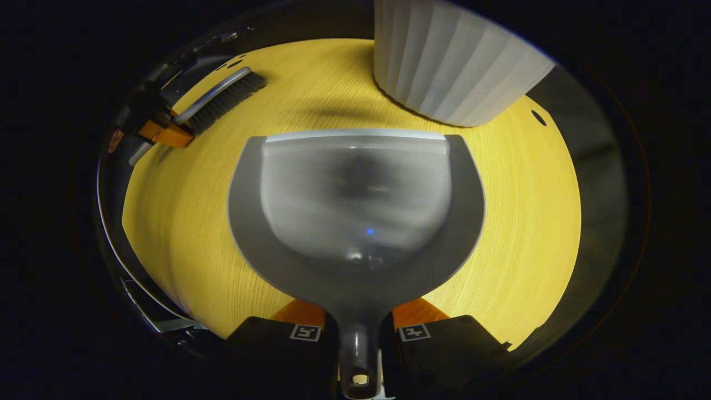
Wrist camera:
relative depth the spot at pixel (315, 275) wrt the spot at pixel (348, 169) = -2.7 cm
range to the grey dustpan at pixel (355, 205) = 14.5 cm
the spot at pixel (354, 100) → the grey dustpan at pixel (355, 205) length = 14.5 cm
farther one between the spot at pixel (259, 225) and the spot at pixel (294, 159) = the spot at pixel (294, 159)
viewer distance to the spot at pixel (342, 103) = 17.7 cm
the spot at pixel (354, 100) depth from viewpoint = 17.8 cm
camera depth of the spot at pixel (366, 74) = 19.4 cm
